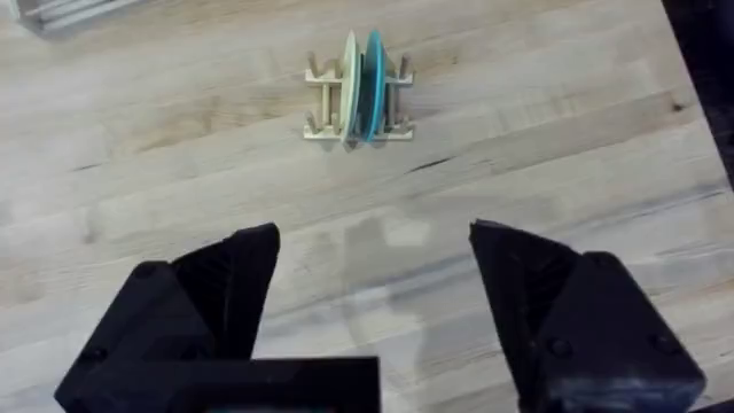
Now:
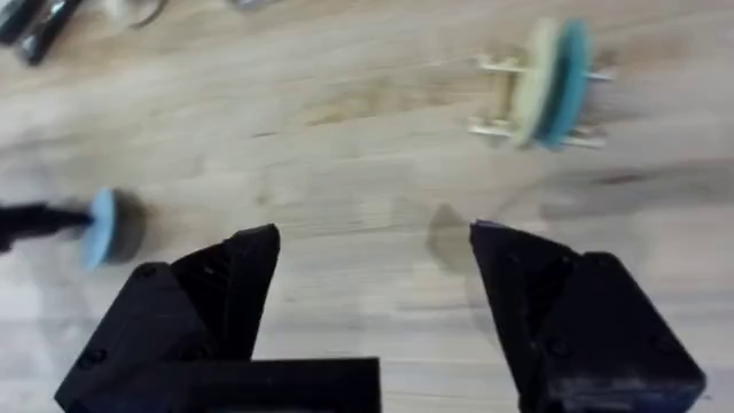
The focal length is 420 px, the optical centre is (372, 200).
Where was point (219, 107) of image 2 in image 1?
[26, 143]
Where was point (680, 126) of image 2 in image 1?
[469, 117]
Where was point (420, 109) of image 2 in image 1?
[254, 124]
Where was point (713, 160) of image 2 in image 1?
[496, 140]
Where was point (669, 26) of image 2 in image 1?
[447, 41]
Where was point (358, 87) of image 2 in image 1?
[189, 109]
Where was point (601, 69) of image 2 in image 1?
[404, 74]
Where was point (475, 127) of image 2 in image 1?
[309, 134]
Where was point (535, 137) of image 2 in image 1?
[358, 137]
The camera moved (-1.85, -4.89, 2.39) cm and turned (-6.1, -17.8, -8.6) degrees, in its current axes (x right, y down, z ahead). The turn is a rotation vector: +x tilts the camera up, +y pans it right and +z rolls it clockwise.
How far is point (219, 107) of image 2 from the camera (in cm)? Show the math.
In image 1: (26, 143)
Lens distortion: small
With the camera's turn undone = (26, 143) rotated by (6.1, 17.8, 8.6) degrees = (212, 75)
Disparity in y = 75 - 107 = -32 px
Pixels from centre = 75 - 200 = -125 px
Depth = (focal length × move down - pixels from centre × move ahead) / disparity = (420 × (-4.89) - (-125) × 2.39) / (-32) = (-2053.8 - (-298.75)) / (-32) = -1755.05 / (-32) = 54.8 cm
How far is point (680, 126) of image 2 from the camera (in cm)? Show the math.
In image 1: (469, 117)
Lens distortion: small
With the camera's turn undone = (469, 117) rotated by (6.1, 17.8, 8.6) degrees = (645, 83)
Disparity in y = 83 - 126 = -43 px
Pixels from centre = 83 - 200 = -117 px
Depth = (focal length × move down - pixels from centre × move ahead) / disparity = (420 × (-4.89) - (-117) × 2.39) / (-43) = (-2053.8 - (-279.63)) / (-43) = -1774.17 / (-43) = 41.3 cm
